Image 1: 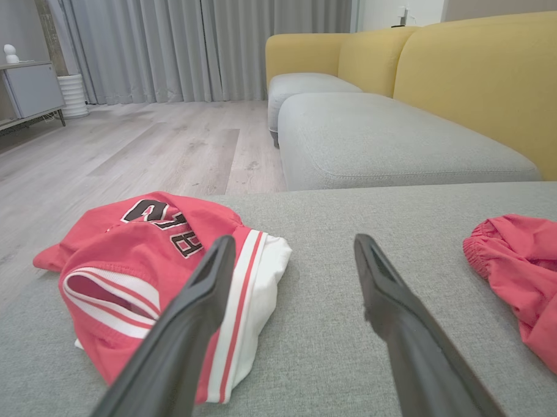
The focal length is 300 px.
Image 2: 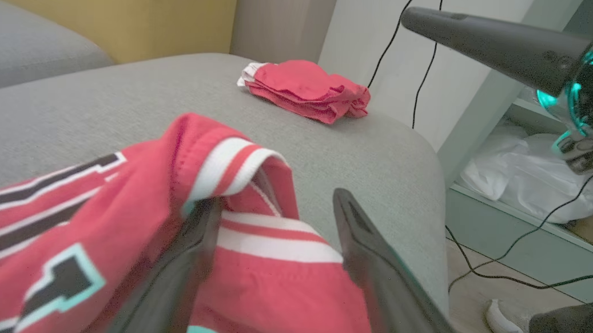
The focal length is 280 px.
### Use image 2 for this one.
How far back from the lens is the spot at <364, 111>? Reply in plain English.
It's 0.44 m away.

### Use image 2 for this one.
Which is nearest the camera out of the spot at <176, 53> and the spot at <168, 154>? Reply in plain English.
The nearer one is the spot at <168, 154>.

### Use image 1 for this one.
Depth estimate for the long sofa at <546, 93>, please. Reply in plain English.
Looks like 0.70 m.

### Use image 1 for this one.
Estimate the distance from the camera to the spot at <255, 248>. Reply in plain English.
0.27 m or so.

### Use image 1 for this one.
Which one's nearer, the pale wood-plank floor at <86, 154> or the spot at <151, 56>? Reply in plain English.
The pale wood-plank floor at <86, 154>, it seems.

